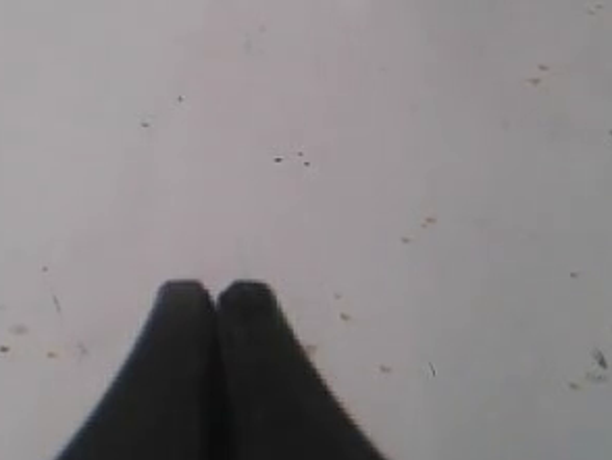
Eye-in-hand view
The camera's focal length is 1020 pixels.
**Question:** How far is the spot at (x=323, y=394) from where the picture was taken?
(A) 62 mm
(B) 92 mm
(C) 42 mm
**Answer:** B

**Question:** Range to the spot at (x=277, y=100)?
(A) 71 mm
(B) 320 mm
(C) 679 mm
(D) 151 mm
**Answer:** B

**Question:** Depth estimate for the spot at (x=246, y=3), please.
(A) 352 mm
(B) 217 mm
(C) 134 mm
(D) 570 mm
**Answer:** A

**Question:** Next: depth of the spot at (x=425, y=396) minus depth of the spot at (x=352, y=448).
(A) 293 mm
(B) 167 mm
(C) 95 mm
**Answer:** B

**Question:** Can you tell if the spot at (x=463, y=230) is more than 520 mm away from the camera?
(A) No
(B) Yes
**Answer:** A

**Question:** depth from camera for the spot at (x=342, y=452)
(A) 40 mm
(B) 85 mm
(C) 373 mm
(D) 178 mm
**Answer:** B

